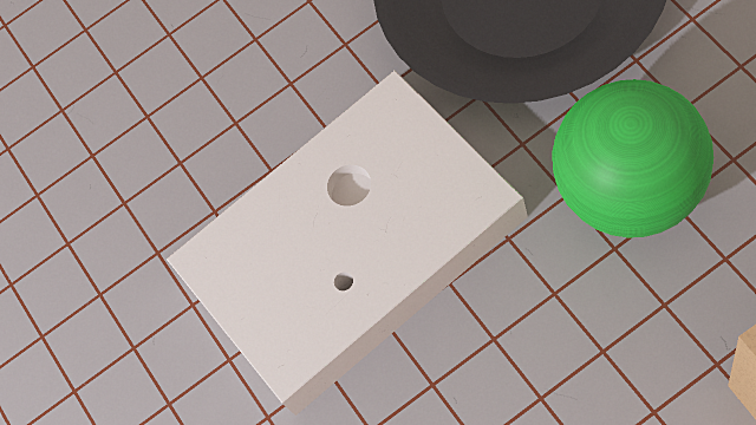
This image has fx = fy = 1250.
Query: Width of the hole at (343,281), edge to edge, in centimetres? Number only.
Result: 0.9
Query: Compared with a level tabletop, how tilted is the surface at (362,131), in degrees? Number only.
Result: 0
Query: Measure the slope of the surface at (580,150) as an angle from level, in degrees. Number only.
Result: 40
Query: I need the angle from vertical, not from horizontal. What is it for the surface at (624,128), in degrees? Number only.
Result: 82
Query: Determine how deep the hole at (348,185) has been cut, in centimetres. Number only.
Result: 1.0
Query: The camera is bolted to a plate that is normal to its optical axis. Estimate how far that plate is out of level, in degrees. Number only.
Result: 25
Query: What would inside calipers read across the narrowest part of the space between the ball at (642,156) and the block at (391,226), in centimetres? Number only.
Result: 1.6
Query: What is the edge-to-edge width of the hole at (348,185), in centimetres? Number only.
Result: 2.0
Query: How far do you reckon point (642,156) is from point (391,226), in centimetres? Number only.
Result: 11.6
